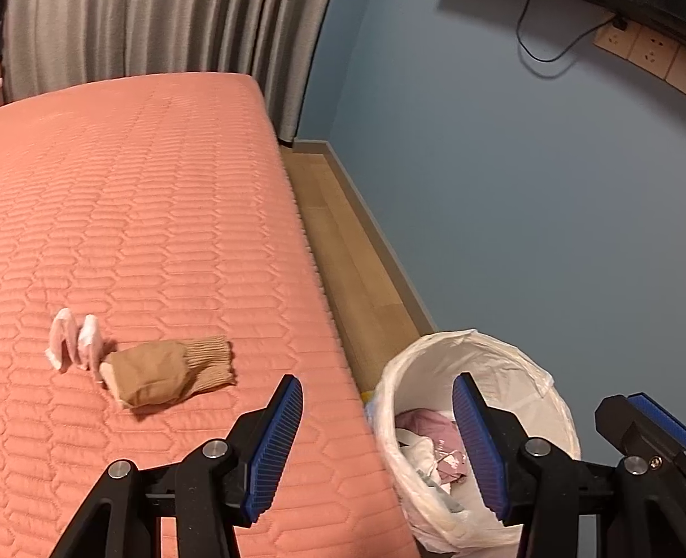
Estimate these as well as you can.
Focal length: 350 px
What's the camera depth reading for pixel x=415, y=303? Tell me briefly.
108 centimetres from the camera.
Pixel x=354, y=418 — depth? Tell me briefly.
The depth is 31 centimetres.
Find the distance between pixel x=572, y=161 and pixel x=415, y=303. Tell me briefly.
roughly 66 centimetres
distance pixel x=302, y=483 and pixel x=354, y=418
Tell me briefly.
Around 8 centimetres, point to point.
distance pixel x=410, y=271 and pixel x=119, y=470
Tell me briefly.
Around 109 centimetres, point to point.
